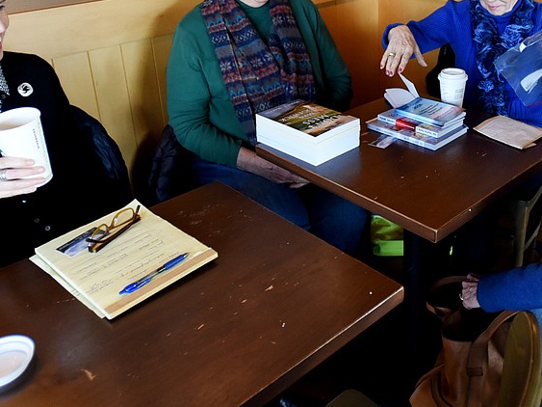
Query: What's the distance to the book cover at <304, 121> from the camera position? I need it in feet. Just the number.
Result: 5.1
Query: Kindly provide the distance between the brown leather bag at <461, 380> and the book cover at <304, 121>. I need it in feet. Just the number.
Result: 1.9
Query: Please identify which of the brown leather bag at <461, 380> and the patterned scarf at <257, 58> is nearest the camera.
Result: brown leather bag
